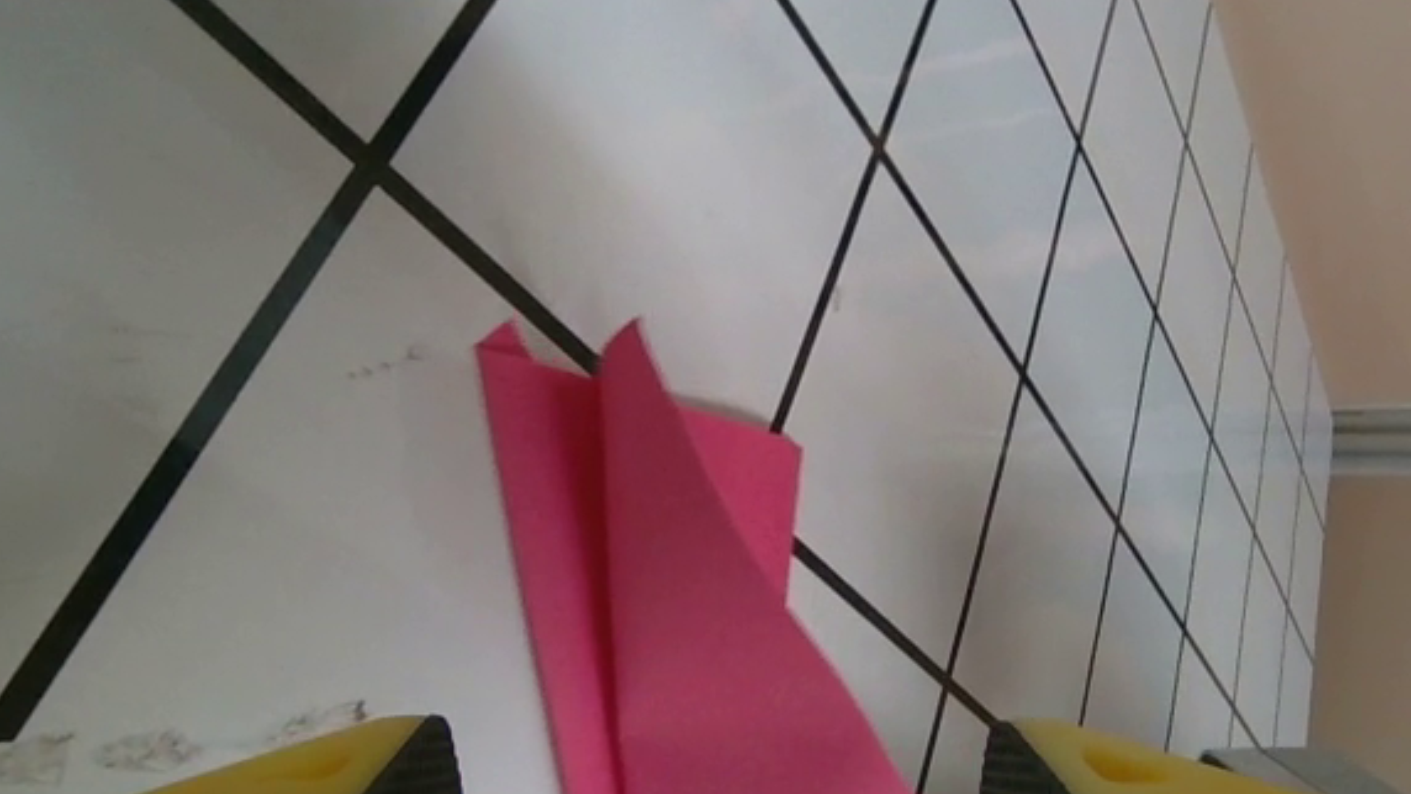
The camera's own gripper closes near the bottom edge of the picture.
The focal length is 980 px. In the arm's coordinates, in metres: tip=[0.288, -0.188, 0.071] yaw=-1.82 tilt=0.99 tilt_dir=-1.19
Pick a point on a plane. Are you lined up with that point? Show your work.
Plane: at (662, 625)
Going straight down, the gripper lands at: (361, 671)
Gap right in the image ≈ 0.047 m
Gap up in the image ≈ 0.002 m
Image right, in the arm's axes = (cos(yaw), sin(yaw)) = (cos(-1.82), sin(-1.82)) = (-0.247, -0.969)
Image up, in the arm's axes = (-sin(yaw), cos(yaw)) = (0.969, -0.247)
Move = gap right × image right + gap up × image up = 0.047 × (-0.247, -0.969) + 0.002 × (0.969, -0.247) = (-0.010, -0.046) m
Goal = tip + move = (0.288, -0.188) + (-0.010, -0.046) = (0.278, -0.234) m
Distance to move = √((-0.010)² + (-0.046)²) = 0.047 m
Lined up (within 0.02 m)? 0.047 ≥ 0.02, so no
